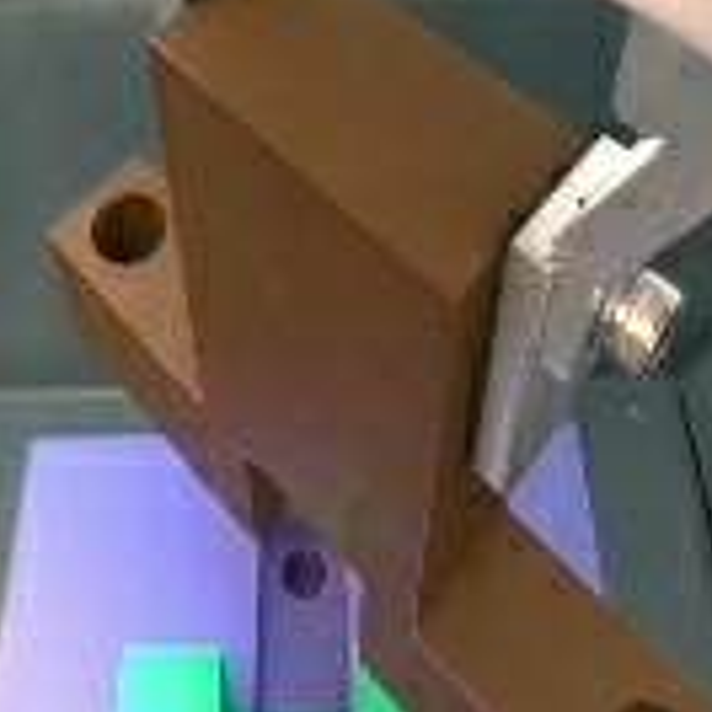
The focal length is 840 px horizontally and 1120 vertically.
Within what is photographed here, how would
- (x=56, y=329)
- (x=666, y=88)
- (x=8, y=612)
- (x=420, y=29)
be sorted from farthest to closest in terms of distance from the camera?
(x=56, y=329)
(x=8, y=612)
(x=420, y=29)
(x=666, y=88)

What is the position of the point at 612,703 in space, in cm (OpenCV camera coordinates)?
(4.9, 5.0, 15.7)

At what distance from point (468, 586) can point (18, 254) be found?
0.294 meters

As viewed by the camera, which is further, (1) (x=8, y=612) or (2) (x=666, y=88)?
(1) (x=8, y=612)

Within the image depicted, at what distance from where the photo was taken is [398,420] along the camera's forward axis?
0.423 ft

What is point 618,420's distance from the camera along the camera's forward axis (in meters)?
0.422

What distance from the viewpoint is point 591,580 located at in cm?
31.7

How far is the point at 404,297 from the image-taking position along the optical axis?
0.375 ft

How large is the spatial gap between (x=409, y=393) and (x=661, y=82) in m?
0.046

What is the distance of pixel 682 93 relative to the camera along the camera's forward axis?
9.5 centimetres

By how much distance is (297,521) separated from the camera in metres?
0.351

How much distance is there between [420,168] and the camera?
0.119 metres

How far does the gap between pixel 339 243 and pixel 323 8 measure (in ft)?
0.113

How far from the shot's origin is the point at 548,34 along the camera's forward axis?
13.81 inches

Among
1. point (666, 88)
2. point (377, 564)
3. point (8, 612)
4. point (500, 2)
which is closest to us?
point (666, 88)

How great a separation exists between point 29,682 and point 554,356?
248 mm

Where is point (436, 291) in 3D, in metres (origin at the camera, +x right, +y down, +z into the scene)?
(0.010, -0.006, 0.109)

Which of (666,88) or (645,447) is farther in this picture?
(645,447)

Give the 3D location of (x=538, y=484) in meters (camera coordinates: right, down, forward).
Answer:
(0.073, 0.039, 0.338)

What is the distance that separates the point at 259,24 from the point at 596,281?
62mm

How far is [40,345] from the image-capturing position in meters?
0.413

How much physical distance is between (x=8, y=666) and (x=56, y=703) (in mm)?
23

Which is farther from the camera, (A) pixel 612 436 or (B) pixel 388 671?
(A) pixel 612 436
